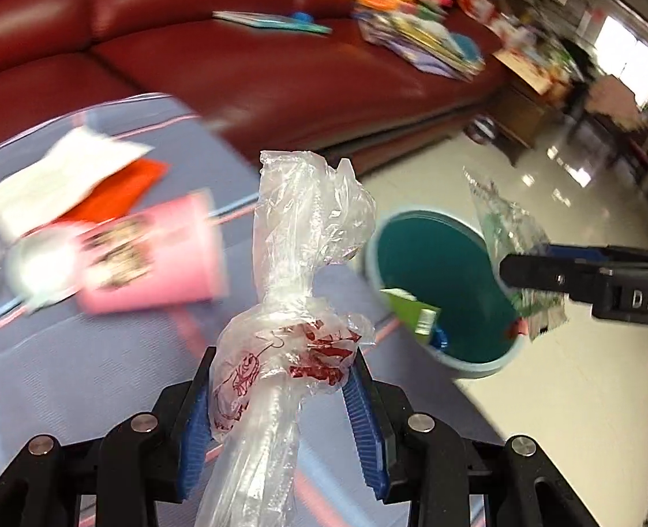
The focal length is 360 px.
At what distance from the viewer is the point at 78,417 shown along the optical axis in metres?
0.160

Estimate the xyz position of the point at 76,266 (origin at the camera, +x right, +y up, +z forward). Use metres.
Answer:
(-0.142, -0.001, 0.170)

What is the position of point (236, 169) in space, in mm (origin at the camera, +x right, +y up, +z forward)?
(-83, 90, 326)

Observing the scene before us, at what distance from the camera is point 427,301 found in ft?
1.820

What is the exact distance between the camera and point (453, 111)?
3.991 ft

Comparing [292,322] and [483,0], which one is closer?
[292,322]

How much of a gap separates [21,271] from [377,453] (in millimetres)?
238

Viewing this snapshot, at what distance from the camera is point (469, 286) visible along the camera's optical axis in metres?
0.494

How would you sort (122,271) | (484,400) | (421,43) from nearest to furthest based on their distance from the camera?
(122,271) < (484,400) < (421,43)

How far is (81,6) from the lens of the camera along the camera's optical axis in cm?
55.5

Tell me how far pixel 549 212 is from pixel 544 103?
21.91 inches

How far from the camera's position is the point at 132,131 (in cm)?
32.6

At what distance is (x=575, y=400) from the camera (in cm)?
86.7

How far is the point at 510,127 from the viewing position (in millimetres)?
1649

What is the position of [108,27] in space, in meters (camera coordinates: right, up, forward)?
(-0.527, 0.615, 0.633)

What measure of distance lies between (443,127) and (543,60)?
918mm

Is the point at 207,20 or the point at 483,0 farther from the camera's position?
the point at 483,0

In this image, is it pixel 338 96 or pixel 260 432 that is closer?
pixel 260 432

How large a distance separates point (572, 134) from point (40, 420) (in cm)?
448.2

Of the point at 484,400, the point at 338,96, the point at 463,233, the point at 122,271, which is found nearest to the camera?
the point at 122,271

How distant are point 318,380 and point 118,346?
15.9 centimetres

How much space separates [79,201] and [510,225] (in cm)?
30.9

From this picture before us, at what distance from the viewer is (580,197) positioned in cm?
192.0
